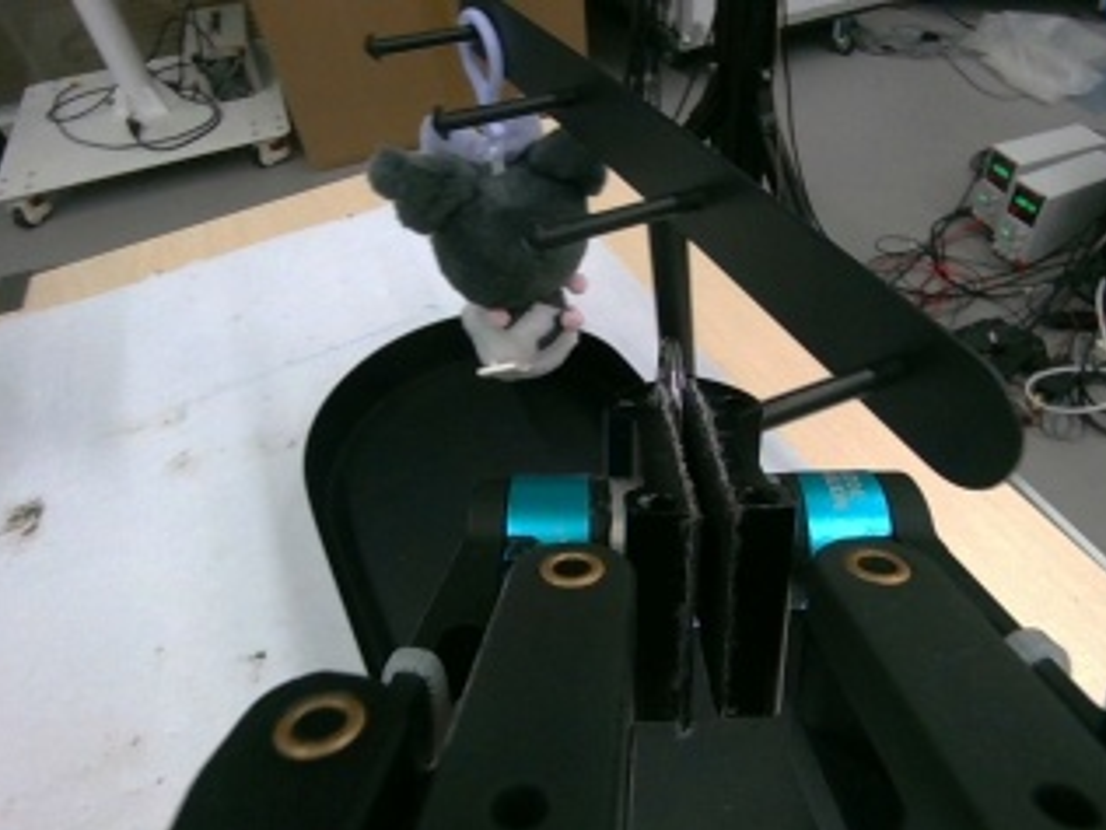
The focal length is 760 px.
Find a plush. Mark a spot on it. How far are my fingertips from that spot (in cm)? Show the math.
Where the fingertips would meet: pixel (658, 463), depth ≈ 11.2 cm
Plush: pixel (470, 201), depth ≈ 28.4 cm
Forward = object depth - fingertip depth = 28.4 - 11.2 = 17.2 cm
Right of the fingertips ≈ -5.7 cm
Down from the fingertips ≈ -8.8 cm
Straight-line distance = sqrt(forward^2 + right^2 + down^2) = sqrt(17.2^2 + (-5.7)^2 + (-8.8)^2) = 20.1 cm
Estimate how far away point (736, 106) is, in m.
1.28
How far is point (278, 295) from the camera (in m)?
0.47
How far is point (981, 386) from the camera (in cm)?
11.6
